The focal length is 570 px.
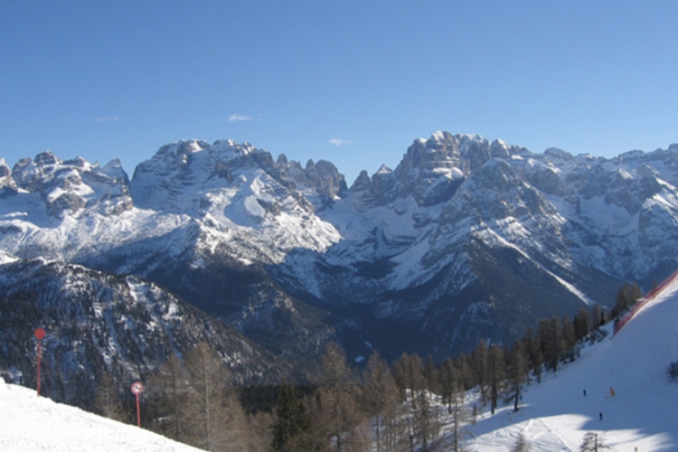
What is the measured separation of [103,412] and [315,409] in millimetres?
24445

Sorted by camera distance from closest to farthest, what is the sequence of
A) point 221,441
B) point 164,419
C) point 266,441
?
point 221,441 → point 164,419 → point 266,441

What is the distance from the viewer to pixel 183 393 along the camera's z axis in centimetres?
5341

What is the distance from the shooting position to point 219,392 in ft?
167

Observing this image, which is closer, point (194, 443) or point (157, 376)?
point (194, 443)

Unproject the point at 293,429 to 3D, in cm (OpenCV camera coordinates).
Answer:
(-372, 1663, 4684)

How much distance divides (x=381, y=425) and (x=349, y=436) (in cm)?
1055

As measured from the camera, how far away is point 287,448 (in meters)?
46.2

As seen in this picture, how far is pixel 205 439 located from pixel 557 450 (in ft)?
123

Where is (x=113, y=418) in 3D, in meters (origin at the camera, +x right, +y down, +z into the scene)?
(-22.63, 19.27, 57.62)

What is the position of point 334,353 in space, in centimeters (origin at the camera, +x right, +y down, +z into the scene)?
(-40, 1029, 4653)

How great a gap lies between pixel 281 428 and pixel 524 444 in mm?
22774

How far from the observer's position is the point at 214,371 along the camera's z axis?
50719mm

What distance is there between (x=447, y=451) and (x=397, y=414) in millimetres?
8542

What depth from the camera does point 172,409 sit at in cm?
5412

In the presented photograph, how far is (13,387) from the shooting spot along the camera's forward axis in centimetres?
3828

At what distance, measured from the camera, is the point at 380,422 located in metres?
65.4

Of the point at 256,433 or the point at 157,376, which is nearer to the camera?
the point at 157,376

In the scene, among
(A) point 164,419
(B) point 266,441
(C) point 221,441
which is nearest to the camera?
(C) point 221,441

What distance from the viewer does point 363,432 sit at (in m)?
50.6

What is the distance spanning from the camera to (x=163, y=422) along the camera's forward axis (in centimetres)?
5803

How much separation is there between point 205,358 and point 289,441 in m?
10.5
